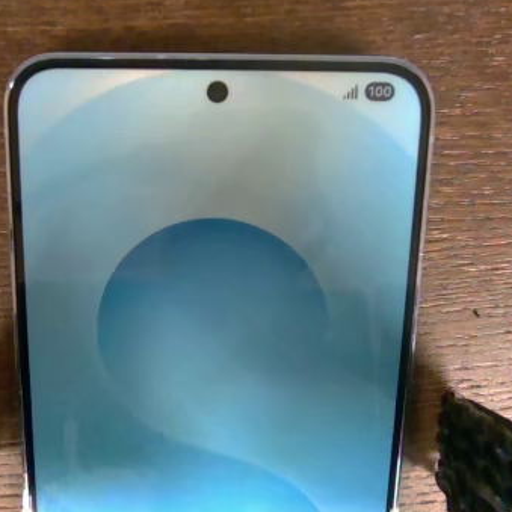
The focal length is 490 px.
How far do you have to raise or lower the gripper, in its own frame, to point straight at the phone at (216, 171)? up 48 mm
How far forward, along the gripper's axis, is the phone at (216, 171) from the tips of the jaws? 11 mm
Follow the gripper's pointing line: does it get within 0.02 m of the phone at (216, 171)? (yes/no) no
